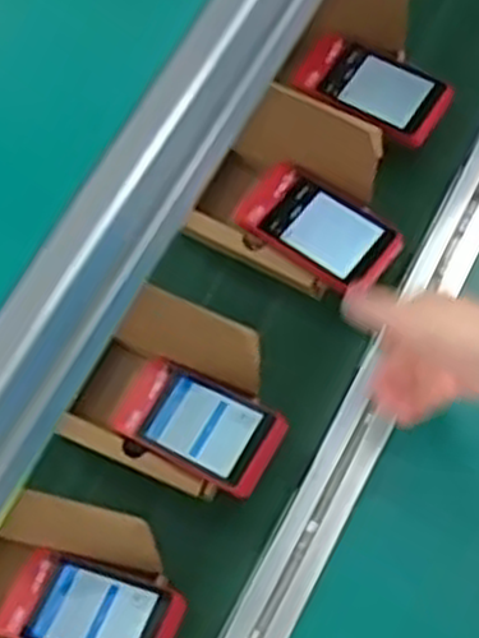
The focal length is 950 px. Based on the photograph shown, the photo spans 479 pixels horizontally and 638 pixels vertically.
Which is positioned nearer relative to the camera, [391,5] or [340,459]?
[340,459]

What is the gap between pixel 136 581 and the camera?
64.1cm

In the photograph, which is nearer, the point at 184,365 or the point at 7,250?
the point at 184,365

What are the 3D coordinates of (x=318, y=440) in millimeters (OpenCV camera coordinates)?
(58, 89, 694)

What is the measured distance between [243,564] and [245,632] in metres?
0.05

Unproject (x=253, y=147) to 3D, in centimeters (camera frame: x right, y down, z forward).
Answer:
(1.2, -14.2, 77.9)

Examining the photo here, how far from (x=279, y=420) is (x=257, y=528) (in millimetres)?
87

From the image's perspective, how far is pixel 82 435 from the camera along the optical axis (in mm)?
706

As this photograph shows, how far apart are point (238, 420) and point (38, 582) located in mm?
173

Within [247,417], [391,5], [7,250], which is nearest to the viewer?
[247,417]

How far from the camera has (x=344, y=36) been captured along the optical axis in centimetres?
79.6

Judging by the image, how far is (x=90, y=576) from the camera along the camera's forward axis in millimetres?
649

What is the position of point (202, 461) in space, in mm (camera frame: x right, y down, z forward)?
(-25, 98, 659)

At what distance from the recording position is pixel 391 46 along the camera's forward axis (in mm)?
801

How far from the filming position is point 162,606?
62.5cm

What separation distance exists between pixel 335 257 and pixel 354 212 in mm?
41

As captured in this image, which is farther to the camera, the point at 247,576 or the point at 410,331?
the point at 247,576

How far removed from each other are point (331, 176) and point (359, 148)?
2.16 inches

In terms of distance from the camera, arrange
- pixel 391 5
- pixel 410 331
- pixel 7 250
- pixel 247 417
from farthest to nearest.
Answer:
pixel 7 250 > pixel 391 5 > pixel 247 417 > pixel 410 331

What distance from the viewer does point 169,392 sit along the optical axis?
700 millimetres

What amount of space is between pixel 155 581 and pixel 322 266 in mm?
254

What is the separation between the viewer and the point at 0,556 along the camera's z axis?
2.300 feet

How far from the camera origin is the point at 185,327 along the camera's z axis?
0.66m
